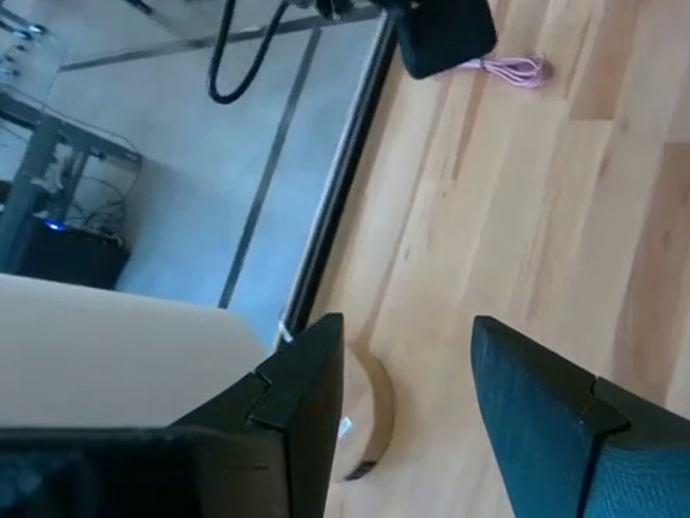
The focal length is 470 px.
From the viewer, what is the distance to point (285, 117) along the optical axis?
216.1cm

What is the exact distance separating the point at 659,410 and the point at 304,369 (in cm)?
5.2

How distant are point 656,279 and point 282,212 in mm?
1739

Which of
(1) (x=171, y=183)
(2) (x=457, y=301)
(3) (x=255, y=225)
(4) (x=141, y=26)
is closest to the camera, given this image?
(2) (x=457, y=301)

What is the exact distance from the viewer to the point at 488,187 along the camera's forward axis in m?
0.456

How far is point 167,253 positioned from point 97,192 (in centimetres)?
74.8

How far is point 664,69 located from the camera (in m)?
0.379

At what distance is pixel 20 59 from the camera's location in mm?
5085

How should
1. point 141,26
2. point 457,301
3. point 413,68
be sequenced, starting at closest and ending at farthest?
1. point 413,68
2. point 457,301
3. point 141,26

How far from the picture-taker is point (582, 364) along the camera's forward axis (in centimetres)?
36.1

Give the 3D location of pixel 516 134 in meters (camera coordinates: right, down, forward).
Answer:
(0.169, -0.123, 0.451)

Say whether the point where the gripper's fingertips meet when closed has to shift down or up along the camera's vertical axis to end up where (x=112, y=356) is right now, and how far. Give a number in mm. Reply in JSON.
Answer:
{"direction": "down", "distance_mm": 36}

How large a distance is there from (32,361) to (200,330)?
4.20 inches

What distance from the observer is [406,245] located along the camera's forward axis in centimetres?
50.0

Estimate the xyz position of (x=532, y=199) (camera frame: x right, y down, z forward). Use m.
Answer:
(0.174, -0.055, 0.424)

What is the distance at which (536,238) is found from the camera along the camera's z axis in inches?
16.20

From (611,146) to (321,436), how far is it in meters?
0.411

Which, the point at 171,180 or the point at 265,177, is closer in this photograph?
the point at 265,177

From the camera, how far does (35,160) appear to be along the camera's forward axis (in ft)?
8.302

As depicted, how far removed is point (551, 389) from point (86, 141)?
3.130 metres

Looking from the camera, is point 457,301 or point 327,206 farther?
point 327,206

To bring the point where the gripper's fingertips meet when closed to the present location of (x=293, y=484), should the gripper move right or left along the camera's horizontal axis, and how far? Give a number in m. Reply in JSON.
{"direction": "left", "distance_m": 0.023}

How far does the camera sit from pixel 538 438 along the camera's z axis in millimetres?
72

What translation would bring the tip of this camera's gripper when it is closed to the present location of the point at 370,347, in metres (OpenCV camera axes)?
(0.012, 0.074, 0.386)

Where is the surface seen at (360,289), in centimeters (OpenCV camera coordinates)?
(1.7, 3.5, 52.2)

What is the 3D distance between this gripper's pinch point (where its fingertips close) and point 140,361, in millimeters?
225

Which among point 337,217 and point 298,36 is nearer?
point 337,217
